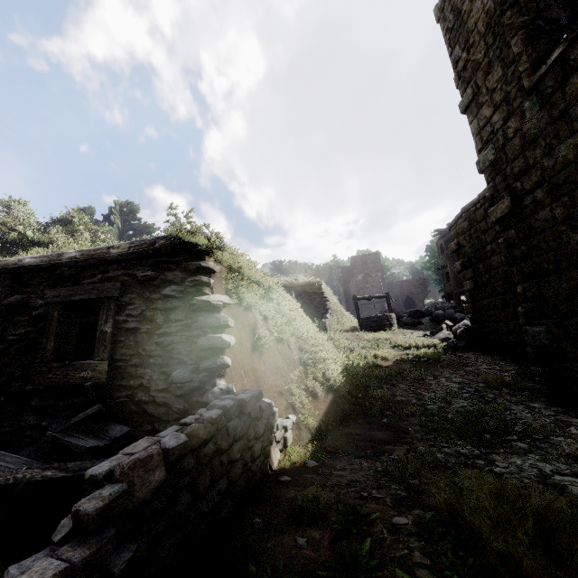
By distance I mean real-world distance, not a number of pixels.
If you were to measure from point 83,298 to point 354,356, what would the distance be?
293 inches

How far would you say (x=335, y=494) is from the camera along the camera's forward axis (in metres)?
2.53

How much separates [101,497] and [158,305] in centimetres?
275

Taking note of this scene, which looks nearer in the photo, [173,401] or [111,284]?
[173,401]

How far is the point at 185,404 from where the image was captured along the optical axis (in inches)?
132

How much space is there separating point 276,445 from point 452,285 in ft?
90.3

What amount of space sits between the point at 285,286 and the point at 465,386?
12928mm

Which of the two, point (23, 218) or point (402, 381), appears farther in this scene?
point (23, 218)

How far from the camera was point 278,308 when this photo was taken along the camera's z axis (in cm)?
588

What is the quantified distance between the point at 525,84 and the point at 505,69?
2.78 feet

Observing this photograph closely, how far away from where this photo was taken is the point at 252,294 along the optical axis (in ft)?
16.0

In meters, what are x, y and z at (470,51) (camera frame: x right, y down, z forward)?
(4.30, -5.63, 6.83)

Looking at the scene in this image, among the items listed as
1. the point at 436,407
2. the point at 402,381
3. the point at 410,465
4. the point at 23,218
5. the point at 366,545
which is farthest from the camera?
the point at 23,218

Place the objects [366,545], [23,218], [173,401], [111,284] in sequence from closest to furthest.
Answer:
1. [366,545]
2. [173,401]
3. [111,284]
4. [23,218]

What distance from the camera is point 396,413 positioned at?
5.29 m

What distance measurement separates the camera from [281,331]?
17.4ft

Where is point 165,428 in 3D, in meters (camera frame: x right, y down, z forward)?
(-1.45, 1.64, 3.40)

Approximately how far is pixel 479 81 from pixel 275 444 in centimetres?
873

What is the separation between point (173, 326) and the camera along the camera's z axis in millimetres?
3699

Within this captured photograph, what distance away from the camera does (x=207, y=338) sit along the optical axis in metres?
3.40

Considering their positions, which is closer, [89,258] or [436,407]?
[89,258]

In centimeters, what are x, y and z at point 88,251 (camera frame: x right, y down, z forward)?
(-303, -56, 435)

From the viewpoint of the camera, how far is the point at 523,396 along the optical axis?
6047 millimetres
